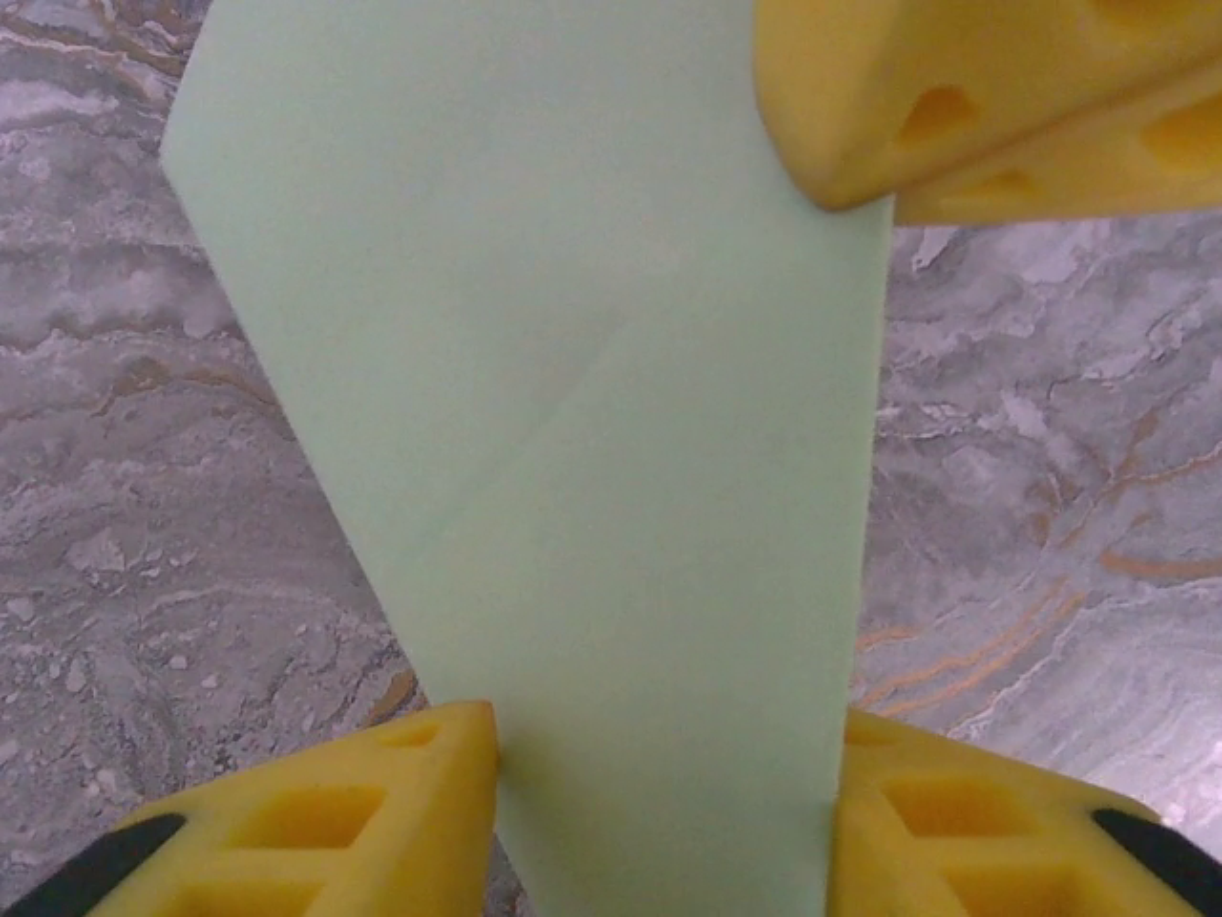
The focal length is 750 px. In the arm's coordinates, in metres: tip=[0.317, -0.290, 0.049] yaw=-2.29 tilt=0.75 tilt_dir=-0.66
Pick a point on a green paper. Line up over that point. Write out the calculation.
Green paper: at (562, 333)
Going straight down, the gripper lands at: (630, 741)
Offset right in the picture ≈ -0.007 m
Offset up in the picture ≈ 0.046 m
Picture right, in the arm's axes = (cos(yaw), sin(yaw)) = (cos(-2.29), sin(-2.29)) = (-0.659, -0.752)
Picture up, in the arm's axes = (-sin(yaw), cos(yaw)) = (0.752, -0.659)
Move = offset right × picture right + offset up × picture up = -0.007 × (-0.659, -0.752) + 0.046 × (0.752, -0.659) = (0.039, -0.025) m
New position = tip + move = (0.317, -0.290) + (0.039, -0.025) = (0.356, -0.315) m
Length of the move = √(0.039² + (-0.025)²) = 0.046 m
Lined up before moving (within 0.02 m)? 0.046 ≥ 0.02, so no
